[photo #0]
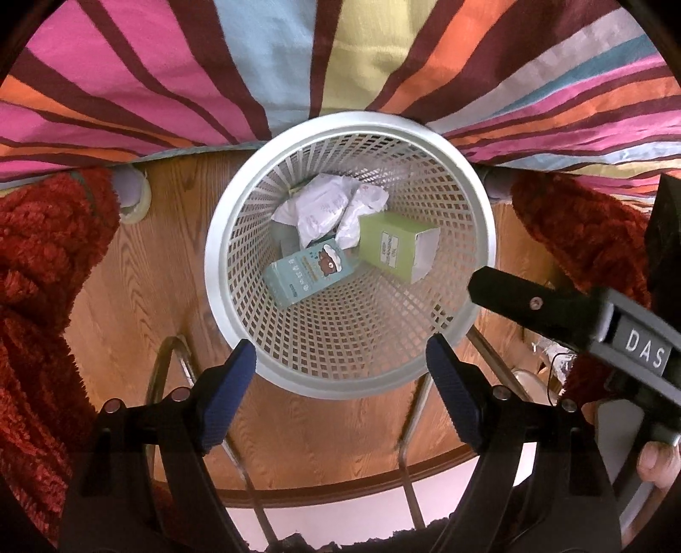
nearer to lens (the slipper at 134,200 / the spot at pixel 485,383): the spot at pixel 485,383
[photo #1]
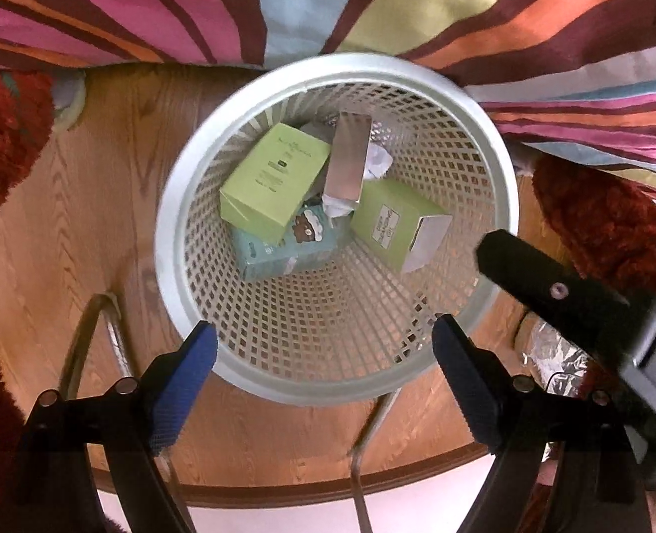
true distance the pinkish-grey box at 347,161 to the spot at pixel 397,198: 2.2 inches
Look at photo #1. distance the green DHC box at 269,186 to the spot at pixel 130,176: 9.5 inches
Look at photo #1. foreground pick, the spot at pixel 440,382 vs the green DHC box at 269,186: the green DHC box at 269,186
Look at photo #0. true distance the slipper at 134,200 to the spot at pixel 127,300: 7.6 inches
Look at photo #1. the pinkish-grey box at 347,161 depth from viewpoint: 9.5 inches
